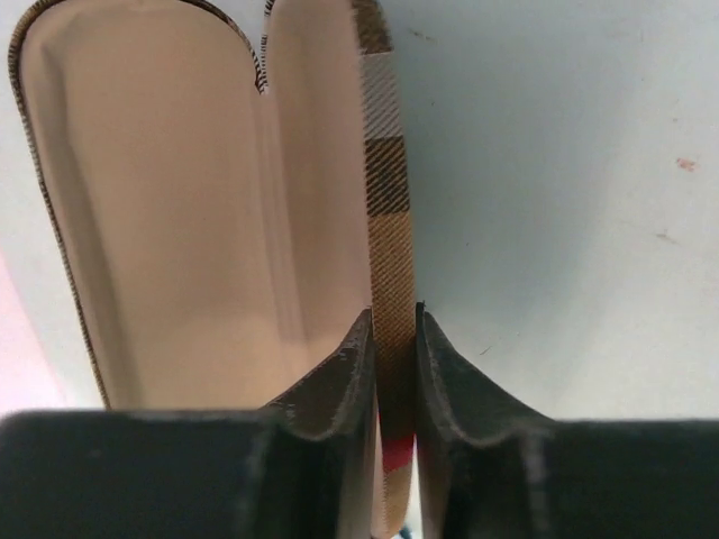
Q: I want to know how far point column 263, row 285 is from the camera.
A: Roughly 17.6 centimetres
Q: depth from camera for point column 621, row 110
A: Roughly 9.5 centimetres
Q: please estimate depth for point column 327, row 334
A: Roughly 17.1 centimetres
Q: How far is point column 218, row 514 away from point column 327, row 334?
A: Roughly 14.0 centimetres
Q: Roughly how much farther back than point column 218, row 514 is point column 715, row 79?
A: Roughly 5.2 centimetres
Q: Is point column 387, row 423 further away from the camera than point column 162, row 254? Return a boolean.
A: False
